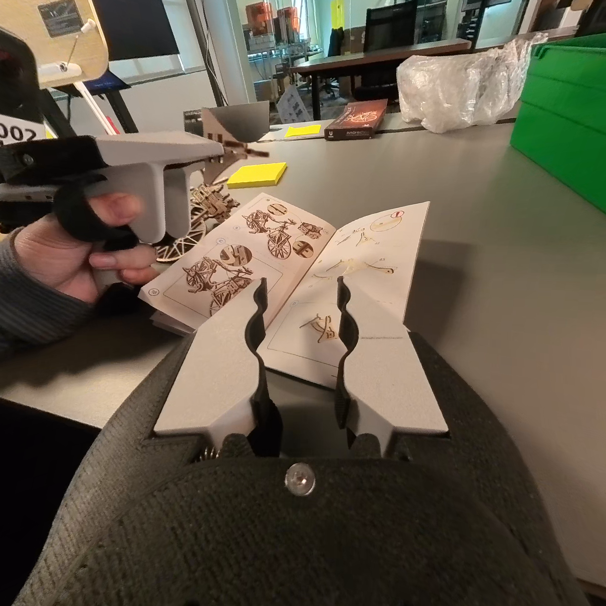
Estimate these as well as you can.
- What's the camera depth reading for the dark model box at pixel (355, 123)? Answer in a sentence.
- Looking through the camera, the dark model box at pixel (355, 123) is about 49.6 cm away.
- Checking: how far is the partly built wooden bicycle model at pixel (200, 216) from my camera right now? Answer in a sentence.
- From where the picture was taken, the partly built wooden bicycle model at pixel (200, 216) is about 28.2 cm away.
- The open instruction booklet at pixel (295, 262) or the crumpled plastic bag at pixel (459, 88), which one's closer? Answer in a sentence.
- When the crumpled plastic bag at pixel (459, 88) and the open instruction booklet at pixel (295, 262) are compared by distance to the camera, the closer is the open instruction booklet.
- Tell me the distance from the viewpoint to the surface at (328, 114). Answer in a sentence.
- The distance from the camera to the surface at (328, 114) is 410.4 cm.
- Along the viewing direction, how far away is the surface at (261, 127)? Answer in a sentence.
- The depth at the surface at (261, 127) is 63.6 cm.
